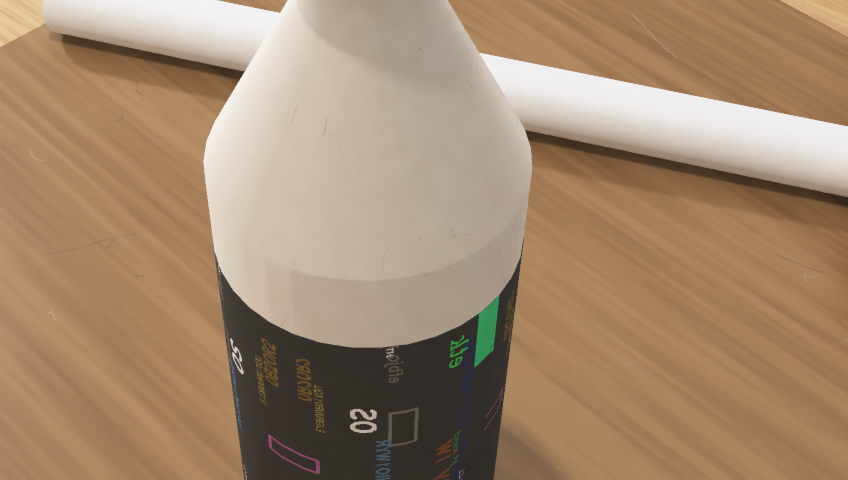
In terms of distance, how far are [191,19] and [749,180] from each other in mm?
220

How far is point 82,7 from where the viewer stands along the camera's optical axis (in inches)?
20.62

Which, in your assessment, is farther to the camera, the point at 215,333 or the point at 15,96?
the point at 15,96

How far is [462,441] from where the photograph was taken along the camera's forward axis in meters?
0.321

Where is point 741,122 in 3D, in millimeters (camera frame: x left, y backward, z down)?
(-114, -485, -42)

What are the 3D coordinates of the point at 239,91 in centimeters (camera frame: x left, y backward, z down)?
(3.7, -27.3, -3.0)

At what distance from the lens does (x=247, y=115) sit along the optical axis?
0.266 m

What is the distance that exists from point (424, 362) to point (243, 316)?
4.0cm

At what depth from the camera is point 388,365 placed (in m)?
0.284

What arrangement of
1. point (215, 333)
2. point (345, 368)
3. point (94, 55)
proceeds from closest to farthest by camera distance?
1. point (345, 368)
2. point (215, 333)
3. point (94, 55)

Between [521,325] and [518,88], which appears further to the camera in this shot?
[518,88]

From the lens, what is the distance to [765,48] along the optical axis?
1.810ft

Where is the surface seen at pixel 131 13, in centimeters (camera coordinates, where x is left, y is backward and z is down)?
(11.3, -52.0, -8.7)

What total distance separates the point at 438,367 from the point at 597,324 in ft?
0.562

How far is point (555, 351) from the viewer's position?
0.445 metres

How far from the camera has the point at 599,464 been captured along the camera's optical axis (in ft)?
1.366

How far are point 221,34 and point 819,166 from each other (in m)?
0.227

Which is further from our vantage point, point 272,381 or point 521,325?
point 521,325

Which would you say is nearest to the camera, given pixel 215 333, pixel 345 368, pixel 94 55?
pixel 345 368

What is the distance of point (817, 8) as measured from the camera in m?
0.574

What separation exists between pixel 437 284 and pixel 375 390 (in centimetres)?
3.5

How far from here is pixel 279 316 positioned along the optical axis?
0.917 feet

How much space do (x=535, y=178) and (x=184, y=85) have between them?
0.468 ft
